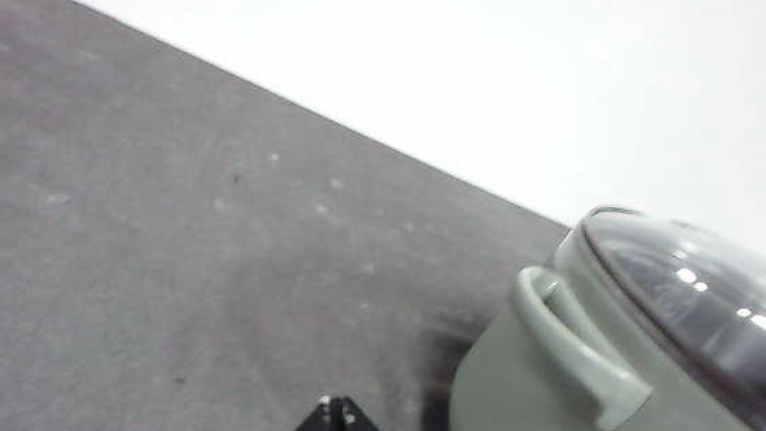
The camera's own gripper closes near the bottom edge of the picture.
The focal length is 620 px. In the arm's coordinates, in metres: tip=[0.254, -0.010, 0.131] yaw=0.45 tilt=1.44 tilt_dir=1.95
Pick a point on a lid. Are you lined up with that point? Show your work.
Lid: at (698, 284)
Going straight down, the gripper lands: below the image
Gap right in the image ≈ 0.234 m
Gap up in the image ≈ 0.225 m
Image right, in the arm's axes = (cos(yaw), sin(yaw)) = (cos(0.45), sin(0.45)) = (0.900, 0.435)
Image up, in the arm's axes = (-sin(yaw), cos(yaw)) = (-0.435, 0.900)
Move = gap right × image right + gap up × image up = 0.234 × (0.900, 0.435) + 0.225 × (-0.435, 0.900) = (0.113, 0.304) m
New position = tip + move = (0.254, -0.010) + (0.113, 0.304) = (0.367, 0.294) m
Distance to move = √(0.113² + 0.304²) = 0.324 m
Lined up (within 0.02 m)? 0.324 ≥ 0.02, so no
